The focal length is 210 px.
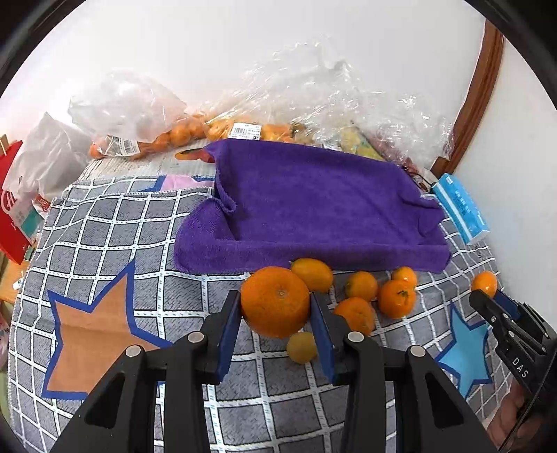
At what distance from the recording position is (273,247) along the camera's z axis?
192 millimetres

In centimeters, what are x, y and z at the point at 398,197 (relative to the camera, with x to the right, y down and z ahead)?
(22.9, -8.3, 34.4)

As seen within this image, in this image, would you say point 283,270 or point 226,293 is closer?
point 283,270

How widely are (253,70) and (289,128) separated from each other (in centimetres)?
13.5

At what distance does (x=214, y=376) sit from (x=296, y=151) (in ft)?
1.094

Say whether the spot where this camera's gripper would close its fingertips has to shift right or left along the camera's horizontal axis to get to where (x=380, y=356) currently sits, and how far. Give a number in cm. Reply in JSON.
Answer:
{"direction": "right", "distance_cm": 3.7}

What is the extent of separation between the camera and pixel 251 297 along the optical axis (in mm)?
106

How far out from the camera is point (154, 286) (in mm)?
173

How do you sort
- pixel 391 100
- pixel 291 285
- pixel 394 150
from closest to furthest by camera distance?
pixel 291 285 → pixel 391 100 → pixel 394 150

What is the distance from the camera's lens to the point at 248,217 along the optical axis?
0.251 m

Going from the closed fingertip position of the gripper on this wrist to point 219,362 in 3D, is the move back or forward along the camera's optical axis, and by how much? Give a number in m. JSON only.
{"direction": "back", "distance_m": 0.064}

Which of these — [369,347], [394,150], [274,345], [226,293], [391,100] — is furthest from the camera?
[394,150]

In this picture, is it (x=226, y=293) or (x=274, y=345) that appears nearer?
(x=274, y=345)

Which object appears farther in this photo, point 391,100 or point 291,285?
point 391,100

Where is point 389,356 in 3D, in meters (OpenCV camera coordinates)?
(0.044, 0.044, 0.065)

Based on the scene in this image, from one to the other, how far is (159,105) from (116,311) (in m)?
0.272

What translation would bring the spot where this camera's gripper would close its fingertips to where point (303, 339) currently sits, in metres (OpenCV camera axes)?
(0.024, 0.043, 0.028)

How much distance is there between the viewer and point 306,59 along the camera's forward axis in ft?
0.885

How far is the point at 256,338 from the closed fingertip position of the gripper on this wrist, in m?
0.062

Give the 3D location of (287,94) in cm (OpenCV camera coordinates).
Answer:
(2.4, -27.7, 33.3)

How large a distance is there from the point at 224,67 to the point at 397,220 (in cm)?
42.5

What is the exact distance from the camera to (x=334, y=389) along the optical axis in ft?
0.485

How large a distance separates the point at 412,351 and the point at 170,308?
0.579ft

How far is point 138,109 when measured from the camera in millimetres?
198

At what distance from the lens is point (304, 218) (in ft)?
0.872

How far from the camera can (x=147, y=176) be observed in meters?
0.266

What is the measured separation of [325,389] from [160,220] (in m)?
0.246
